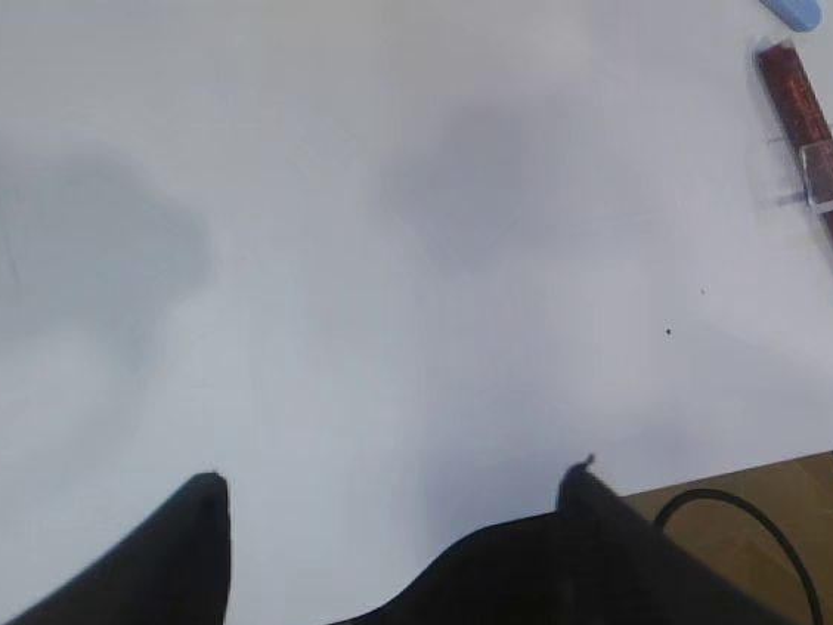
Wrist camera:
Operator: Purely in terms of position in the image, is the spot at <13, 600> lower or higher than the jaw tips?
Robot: lower
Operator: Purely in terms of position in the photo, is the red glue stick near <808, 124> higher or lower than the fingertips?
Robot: higher
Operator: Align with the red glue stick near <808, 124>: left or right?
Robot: right
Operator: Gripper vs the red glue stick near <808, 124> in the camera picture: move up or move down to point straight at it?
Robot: up
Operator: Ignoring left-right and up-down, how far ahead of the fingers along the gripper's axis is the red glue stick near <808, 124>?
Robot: 23.2 cm
